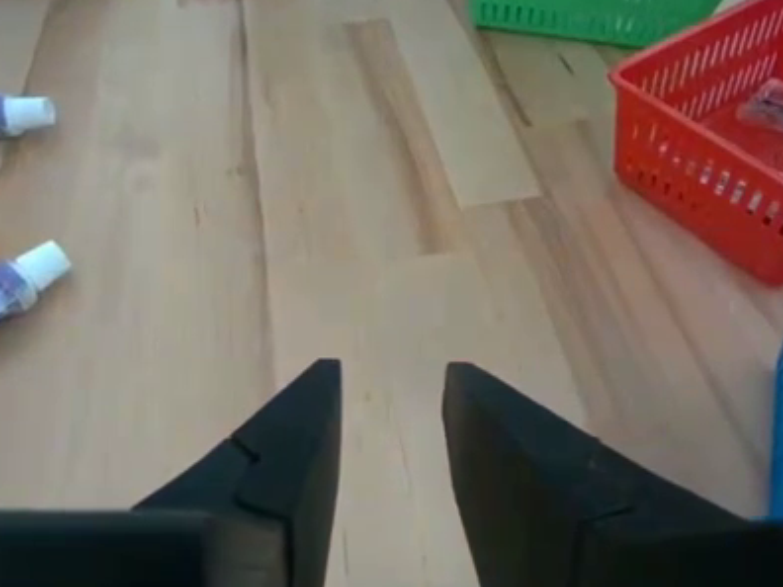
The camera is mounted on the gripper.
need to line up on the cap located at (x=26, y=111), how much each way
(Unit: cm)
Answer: Roughly 18.2 cm to the left and 1.6 cm up.
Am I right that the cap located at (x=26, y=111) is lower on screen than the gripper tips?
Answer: No.
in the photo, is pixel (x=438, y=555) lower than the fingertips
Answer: Yes.
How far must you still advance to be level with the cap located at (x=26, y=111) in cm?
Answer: That'd be 25.6 cm.
